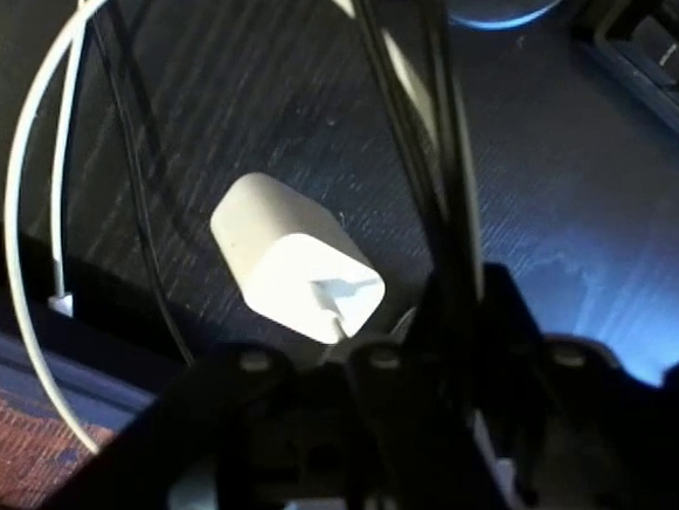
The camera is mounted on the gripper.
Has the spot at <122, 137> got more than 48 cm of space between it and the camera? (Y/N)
N

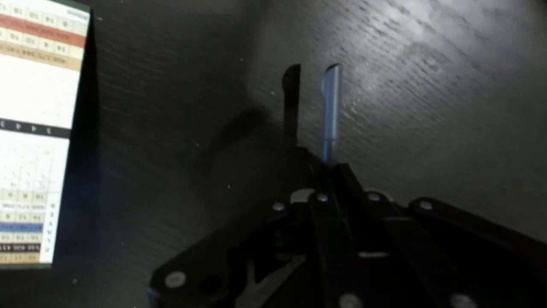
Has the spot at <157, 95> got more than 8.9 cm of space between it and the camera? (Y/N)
Y

